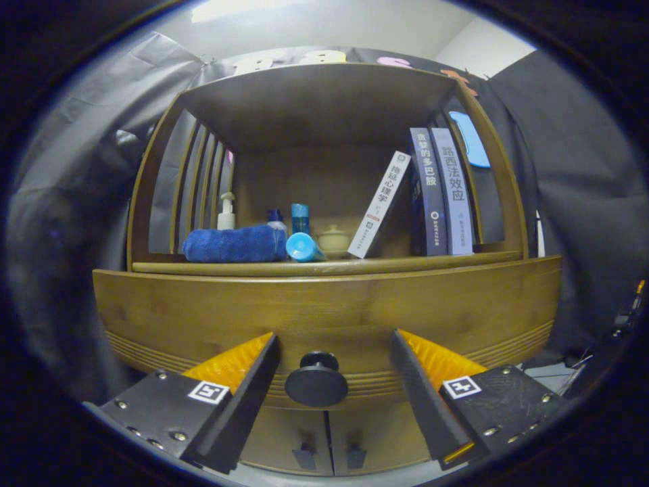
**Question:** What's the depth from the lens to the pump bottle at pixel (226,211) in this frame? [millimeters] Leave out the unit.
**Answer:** 502

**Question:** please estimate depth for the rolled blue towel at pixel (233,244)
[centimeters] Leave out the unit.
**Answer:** 32.3

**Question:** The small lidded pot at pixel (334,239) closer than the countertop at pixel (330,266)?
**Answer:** No

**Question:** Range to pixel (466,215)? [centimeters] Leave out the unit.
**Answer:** 28.6

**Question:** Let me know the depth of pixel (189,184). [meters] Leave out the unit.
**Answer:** 0.392

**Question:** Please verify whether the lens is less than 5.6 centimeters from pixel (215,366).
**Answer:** No

